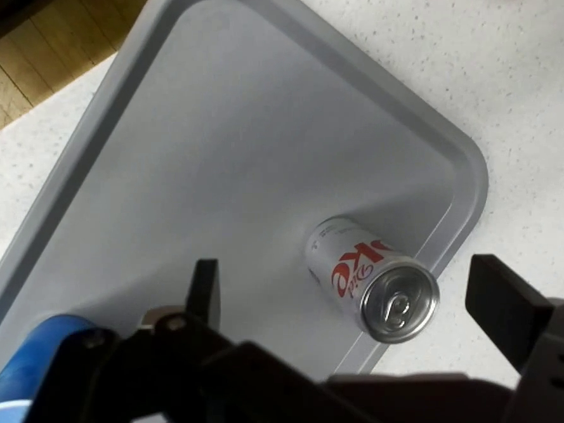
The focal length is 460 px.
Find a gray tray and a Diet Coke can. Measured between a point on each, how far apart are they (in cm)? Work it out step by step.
Gray tray: pixel (250, 134), depth ≈ 34.0 cm
Diet Coke can: pixel (377, 283), depth ≈ 27.8 cm
Offset across the image ≈ 12.7 cm
Depth offset = 34.0 − 27.8 = 6.2 cm
Straight-line distance = √(offset across the image² + depth offset²) = √(12.7² + 6.2²) = 14.1 cm
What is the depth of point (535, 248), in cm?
43.3
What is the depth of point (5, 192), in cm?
31.7
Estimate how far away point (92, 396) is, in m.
0.089
